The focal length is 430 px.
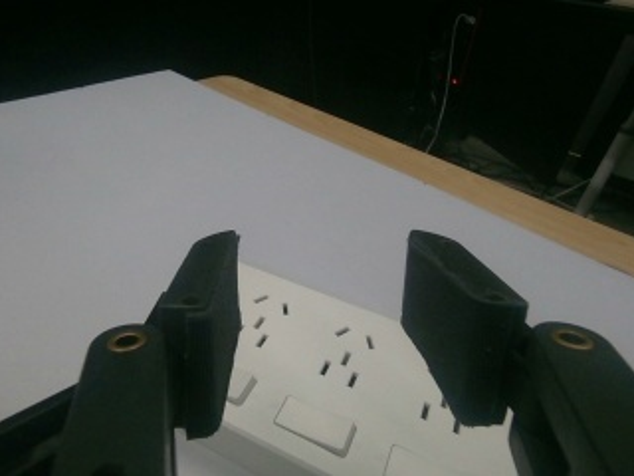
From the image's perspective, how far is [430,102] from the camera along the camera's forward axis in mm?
1995

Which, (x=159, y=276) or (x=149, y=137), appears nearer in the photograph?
(x=159, y=276)

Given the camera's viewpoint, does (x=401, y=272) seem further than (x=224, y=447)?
Yes

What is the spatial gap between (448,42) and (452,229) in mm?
1816

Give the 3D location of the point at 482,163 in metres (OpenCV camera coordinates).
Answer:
(0.777, -0.352, 2.117)

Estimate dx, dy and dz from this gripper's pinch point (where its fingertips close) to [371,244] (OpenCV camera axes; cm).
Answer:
(4.0, -0.1, 20.1)

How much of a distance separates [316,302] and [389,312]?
57 mm

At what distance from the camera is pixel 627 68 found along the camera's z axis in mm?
1612

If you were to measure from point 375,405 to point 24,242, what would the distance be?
0.24 metres

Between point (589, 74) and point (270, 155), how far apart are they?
5.370 feet

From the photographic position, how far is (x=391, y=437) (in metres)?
0.17

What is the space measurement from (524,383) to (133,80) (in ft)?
1.95

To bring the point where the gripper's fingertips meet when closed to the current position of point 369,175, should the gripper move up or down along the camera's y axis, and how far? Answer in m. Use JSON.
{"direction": "up", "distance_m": 0.063}

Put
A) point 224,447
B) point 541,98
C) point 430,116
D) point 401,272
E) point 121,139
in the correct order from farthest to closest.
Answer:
point 430,116, point 541,98, point 121,139, point 401,272, point 224,447

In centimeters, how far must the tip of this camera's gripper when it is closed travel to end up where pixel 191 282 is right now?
4.1

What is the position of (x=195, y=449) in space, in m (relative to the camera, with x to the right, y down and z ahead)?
(-0.052, 0.090, 0.180)

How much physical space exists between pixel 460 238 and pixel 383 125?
166.5 centimetres

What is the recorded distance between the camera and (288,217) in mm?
328

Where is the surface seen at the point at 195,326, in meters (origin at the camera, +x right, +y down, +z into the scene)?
(-0.020, 0.014, 0.068)

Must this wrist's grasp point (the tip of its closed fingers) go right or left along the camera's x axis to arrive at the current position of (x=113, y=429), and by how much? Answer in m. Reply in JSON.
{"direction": "left", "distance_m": 0.022}

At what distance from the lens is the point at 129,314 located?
0.762 feet

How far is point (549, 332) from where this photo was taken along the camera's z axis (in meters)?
0.07

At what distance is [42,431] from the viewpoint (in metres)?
0.06

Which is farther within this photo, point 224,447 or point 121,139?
point 121,139

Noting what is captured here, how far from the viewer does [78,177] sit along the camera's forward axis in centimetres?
33.5

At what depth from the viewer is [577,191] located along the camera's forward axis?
5.999 feet

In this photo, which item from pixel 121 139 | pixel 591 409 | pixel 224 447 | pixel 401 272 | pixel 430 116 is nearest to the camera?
pixel 591 409
